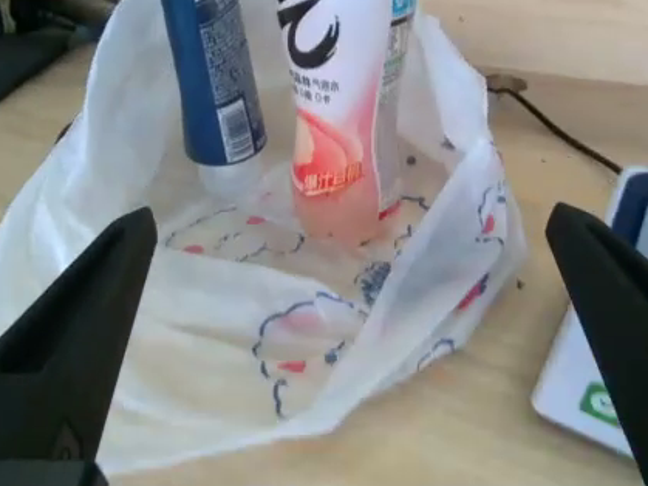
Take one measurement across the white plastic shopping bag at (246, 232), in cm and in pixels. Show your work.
Actual size ≈ 23.8 cm
Edge pixels: (67, 134), (456, 347)
Apparent size = sqrt((456 - 67)^2 + (347 - 134)^2) = 443 px
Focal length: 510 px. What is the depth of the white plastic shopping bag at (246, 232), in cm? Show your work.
Depth = focal length * actual size / apparent size = 510 * 23.8 / 443 = 27.4 cm
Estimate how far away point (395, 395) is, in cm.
23.3
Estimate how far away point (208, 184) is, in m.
0.348
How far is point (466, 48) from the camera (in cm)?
50.6
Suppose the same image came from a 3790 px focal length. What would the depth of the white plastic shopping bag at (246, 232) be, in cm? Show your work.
Depth = focal length * actual size / apparent size = 3790 * 23.8 / 443 = 203.6 cm
